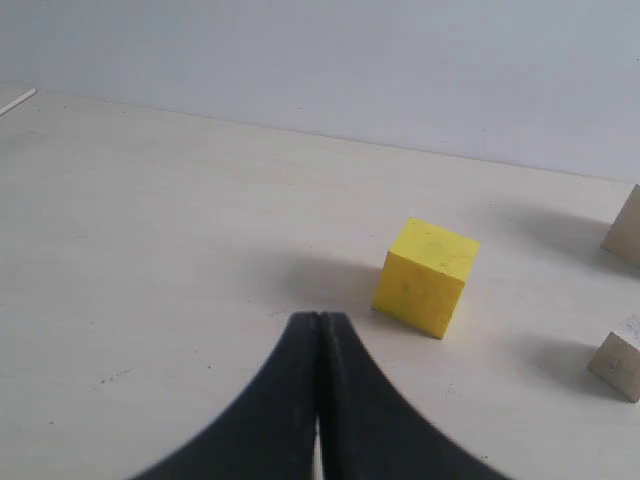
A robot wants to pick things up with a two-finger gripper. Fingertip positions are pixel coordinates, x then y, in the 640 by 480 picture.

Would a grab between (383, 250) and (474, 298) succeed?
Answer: Yes

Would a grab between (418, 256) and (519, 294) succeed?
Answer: No

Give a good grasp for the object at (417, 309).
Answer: [[379, 257], [475, 296]]

